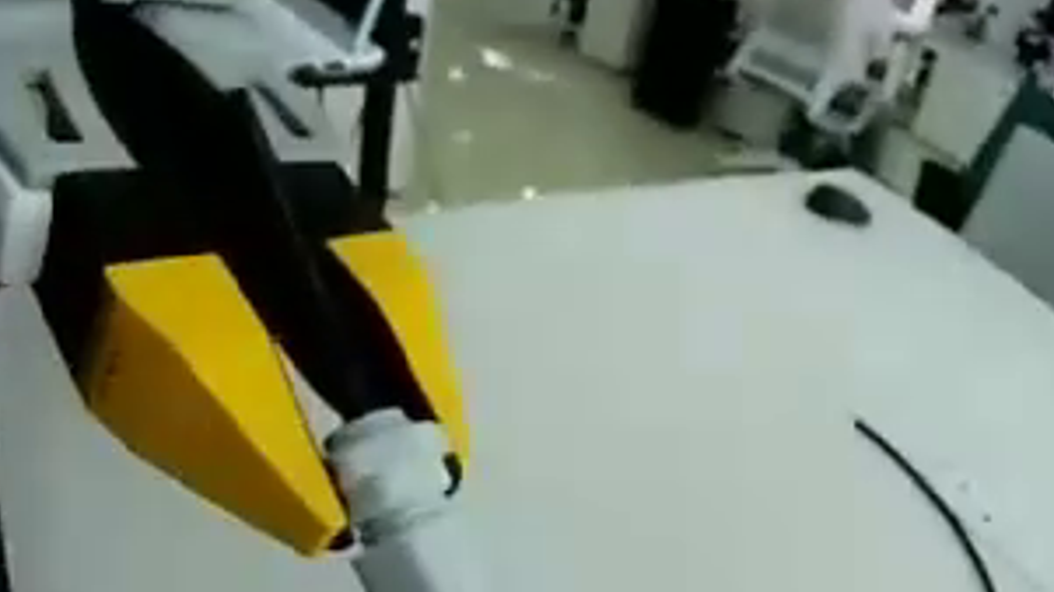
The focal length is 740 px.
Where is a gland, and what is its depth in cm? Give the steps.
Pixel: (400, 509)
Edge pixels: (350, 538), (455, 509)
Size in the image = sqrt((455 - 350)^2 + (538 - 509)^2) = 109 px
Actual size ≈ 1.6 cm
Distance from the camera = focal length * actual size / size in the image = 740 * 1.6 / 109 = 10.9 cm
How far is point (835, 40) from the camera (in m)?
2.447
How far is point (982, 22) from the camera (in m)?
3.985
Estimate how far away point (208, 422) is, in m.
0.099
